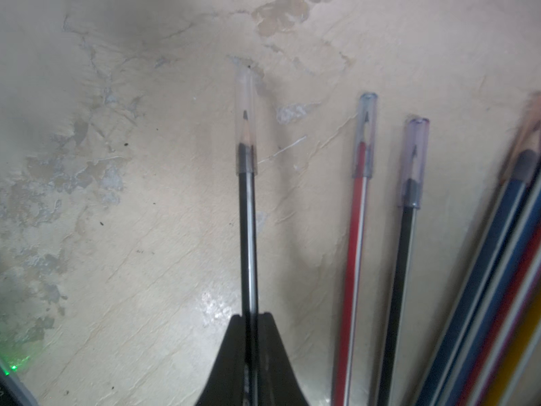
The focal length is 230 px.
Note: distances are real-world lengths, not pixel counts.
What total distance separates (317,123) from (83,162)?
0.577 feet

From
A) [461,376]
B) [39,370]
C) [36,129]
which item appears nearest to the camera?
[461,376]

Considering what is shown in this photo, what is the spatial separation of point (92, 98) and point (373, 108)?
20.9 centimetres

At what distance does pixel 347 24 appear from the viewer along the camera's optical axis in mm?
154

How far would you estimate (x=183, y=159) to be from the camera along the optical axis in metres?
0.15

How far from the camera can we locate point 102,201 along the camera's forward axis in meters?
0.16

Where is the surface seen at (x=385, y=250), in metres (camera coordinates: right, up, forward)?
(0.063, -0.025, 0.134)

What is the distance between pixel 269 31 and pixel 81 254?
7.89 inches

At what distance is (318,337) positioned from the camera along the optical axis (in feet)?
0.43

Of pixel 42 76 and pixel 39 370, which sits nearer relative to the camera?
pixel 39 370

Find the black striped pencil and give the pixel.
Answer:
(247, 229)

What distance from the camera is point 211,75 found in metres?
0.16

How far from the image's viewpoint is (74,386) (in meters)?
0.14

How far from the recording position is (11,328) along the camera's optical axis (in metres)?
0.15

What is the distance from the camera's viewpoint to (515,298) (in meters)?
0.12

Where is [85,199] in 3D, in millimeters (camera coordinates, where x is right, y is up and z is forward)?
(-139, 3, 160)

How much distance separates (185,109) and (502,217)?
0.19 m

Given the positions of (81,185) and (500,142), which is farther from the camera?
(81,185)
